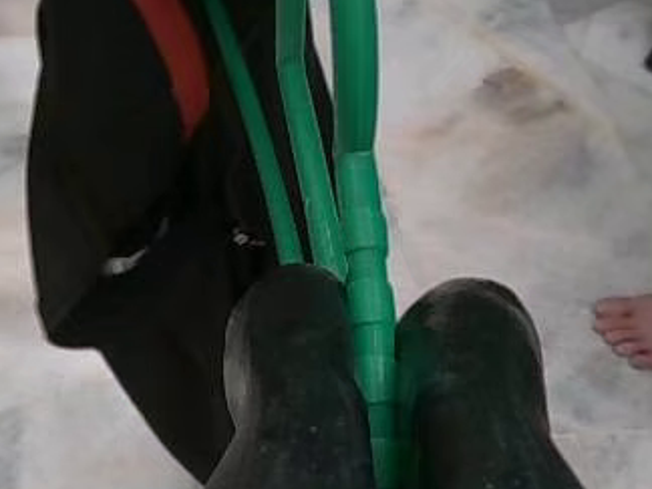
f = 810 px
[request] The surface at (x=554, y=214) and the surface at (x=5, y=371): which of them is farther from the lens?
[reply] I'd go with the surface at (x=554, y=214).
[request] The surface at (x=333, y=409) and the surface at (x=568, y=63): which of them is farther from the lens?
[reply] I'd go with the surface at (x=568, y=63).
[request] The surface at (x=630, y=210) and the surface at (x=467, y=463): which of them is farther from the lens?
[reply] I'd go with the surface at (x=630, y=210).
[request] Depth to the surface at (x=451, y=33), please.
[reply] Maybe 1104 mm.
[request] I'd like to know the distance between the surface at (x=630, y=210) and the surface at (x=568, y=63).
[reply] About 230 mm apart.
